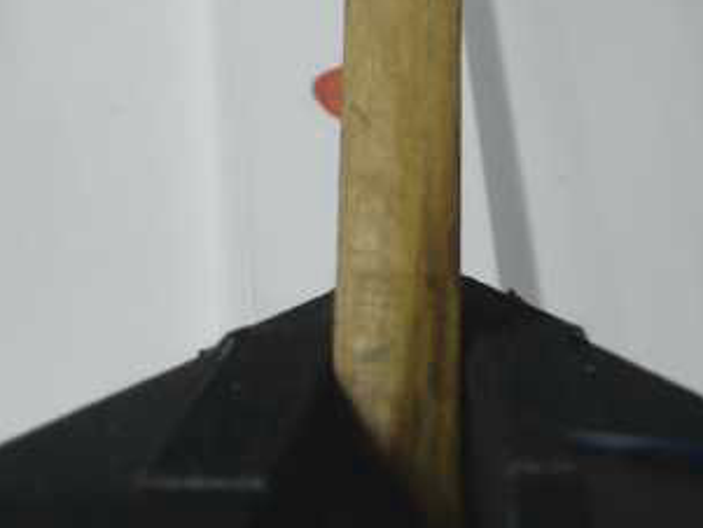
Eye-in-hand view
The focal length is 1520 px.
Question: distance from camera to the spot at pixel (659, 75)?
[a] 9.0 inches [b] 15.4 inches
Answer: [b] 15.4 inches

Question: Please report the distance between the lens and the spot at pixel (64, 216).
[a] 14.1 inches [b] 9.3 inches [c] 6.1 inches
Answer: [a] 14.1 inches

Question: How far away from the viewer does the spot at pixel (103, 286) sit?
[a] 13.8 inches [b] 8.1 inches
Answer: [a] 13.8 inches

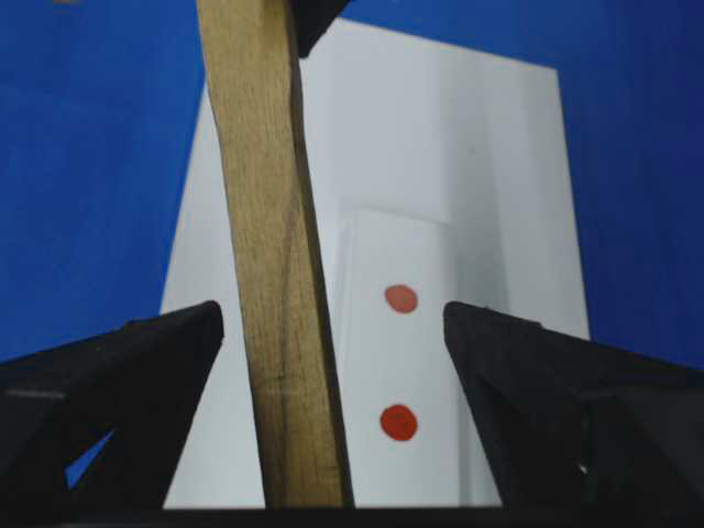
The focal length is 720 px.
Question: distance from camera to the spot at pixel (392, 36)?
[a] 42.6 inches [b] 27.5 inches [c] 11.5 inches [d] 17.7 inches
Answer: [d] 17.7 inches

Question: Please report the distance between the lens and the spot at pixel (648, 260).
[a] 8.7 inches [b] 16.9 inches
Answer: [b] 16.9 inches

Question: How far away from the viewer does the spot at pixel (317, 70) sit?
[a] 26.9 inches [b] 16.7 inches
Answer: [b] 16.7 inches

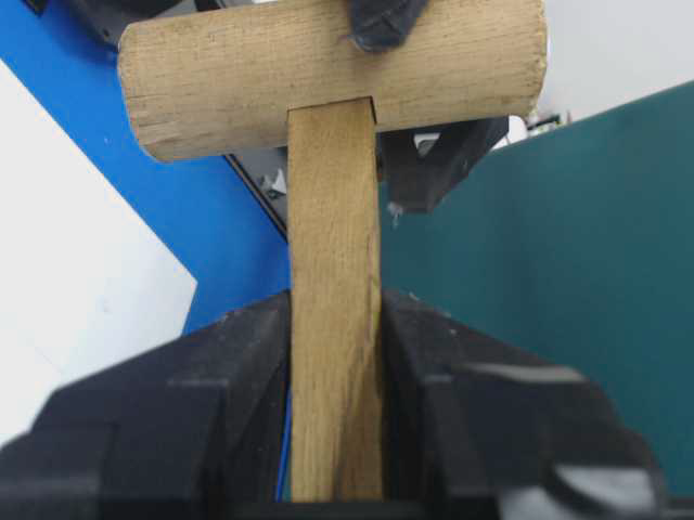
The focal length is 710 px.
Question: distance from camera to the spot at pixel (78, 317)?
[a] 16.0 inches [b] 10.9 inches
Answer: [a] 16.0 inches

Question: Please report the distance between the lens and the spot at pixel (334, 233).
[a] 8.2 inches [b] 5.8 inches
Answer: [b] 5.8 inches

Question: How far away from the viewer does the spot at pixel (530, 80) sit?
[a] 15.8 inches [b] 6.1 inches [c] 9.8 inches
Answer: [b] 6.1 inches

